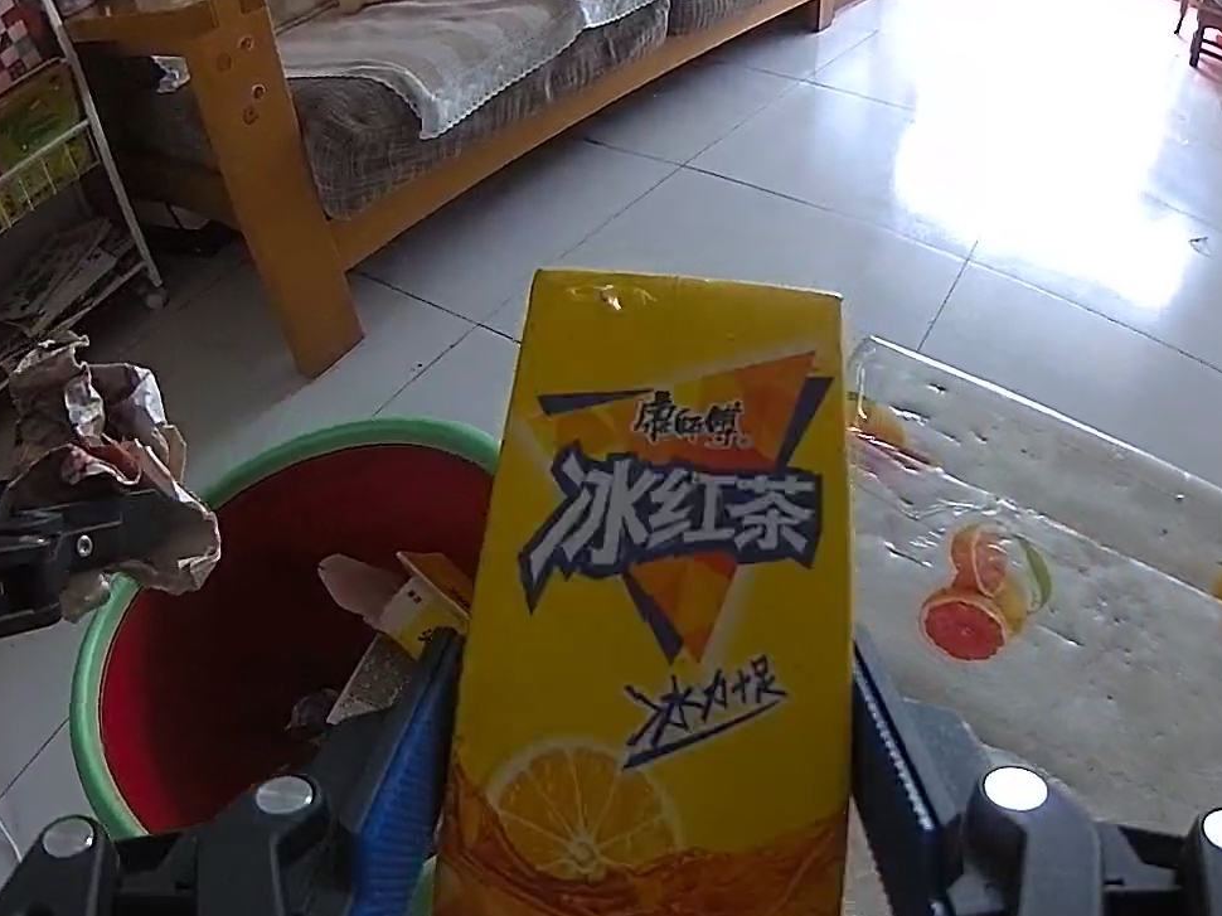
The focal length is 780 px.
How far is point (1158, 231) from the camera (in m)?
1.370
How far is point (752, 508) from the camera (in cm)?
11.4
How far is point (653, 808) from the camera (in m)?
0.094
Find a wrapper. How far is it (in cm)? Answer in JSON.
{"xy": [88, 437], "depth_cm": 18.3}
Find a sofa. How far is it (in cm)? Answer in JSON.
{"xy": [466, 34], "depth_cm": 105.3}
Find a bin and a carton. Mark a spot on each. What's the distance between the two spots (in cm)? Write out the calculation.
Bin: at (277, 488), depth: about 37.2 cm
Carton: at (655, 664), depth: about 10.3 cm
Difference in the image plane: about 19.4 cm
Depth difference = 37.2 - 10.3 = 26.9 cm
Straight-line distance = sqrt(difference in the image plane^2 + depth difference^2) = sqrt(19.4^2 + 26.9^2) = 33.2 cm
